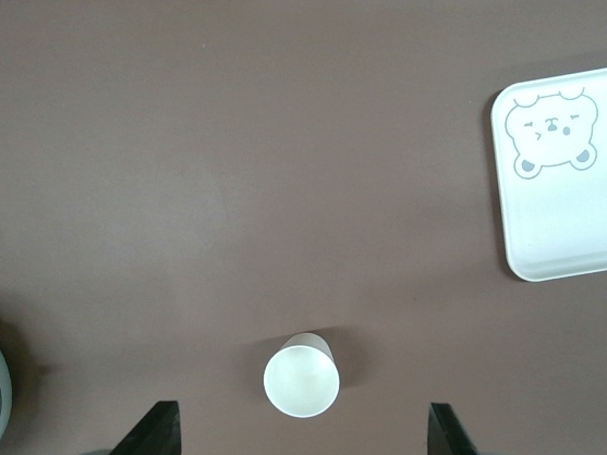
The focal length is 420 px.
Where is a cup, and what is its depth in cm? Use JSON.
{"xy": [291, 380], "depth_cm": 48.4}
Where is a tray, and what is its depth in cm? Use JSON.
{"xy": [584, 140], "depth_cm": 47.0}
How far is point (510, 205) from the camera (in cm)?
48.0
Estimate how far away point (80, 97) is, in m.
0.476
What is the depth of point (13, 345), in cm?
51.8
